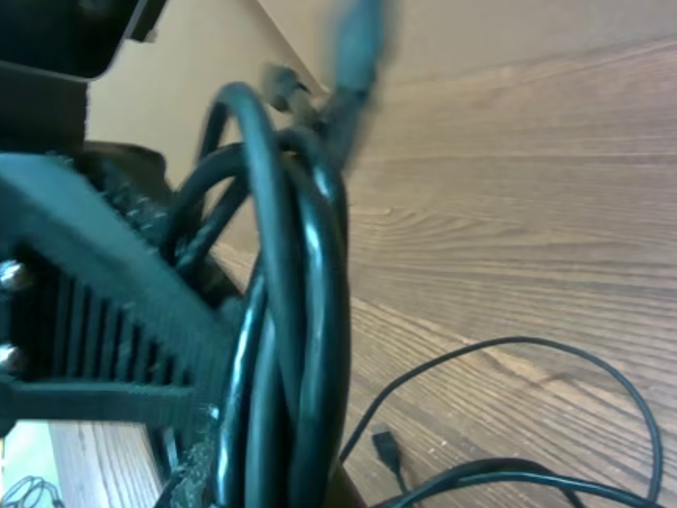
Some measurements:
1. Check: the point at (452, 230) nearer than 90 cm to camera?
yes
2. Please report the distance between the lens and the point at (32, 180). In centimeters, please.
around 10.3 cm
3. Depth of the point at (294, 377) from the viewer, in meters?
around 0.070 m
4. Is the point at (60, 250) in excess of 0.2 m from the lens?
no
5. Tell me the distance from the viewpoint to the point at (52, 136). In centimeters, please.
around 13.3 cm
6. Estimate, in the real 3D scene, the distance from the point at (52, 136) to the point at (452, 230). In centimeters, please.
around 45.4 cm
